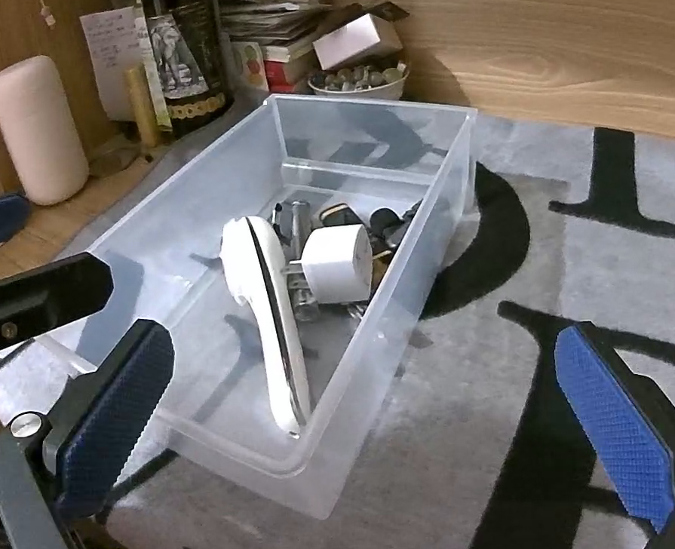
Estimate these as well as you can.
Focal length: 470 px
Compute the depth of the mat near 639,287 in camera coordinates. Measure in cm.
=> approx. 24.4 cm
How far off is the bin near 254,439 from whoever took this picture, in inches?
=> approx. 8.5 in
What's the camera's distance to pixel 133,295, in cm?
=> approx. 25.9 cm
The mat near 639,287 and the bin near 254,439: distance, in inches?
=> approx. 9.3 in
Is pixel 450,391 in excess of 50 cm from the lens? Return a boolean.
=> false
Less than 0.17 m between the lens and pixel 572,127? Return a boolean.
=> false
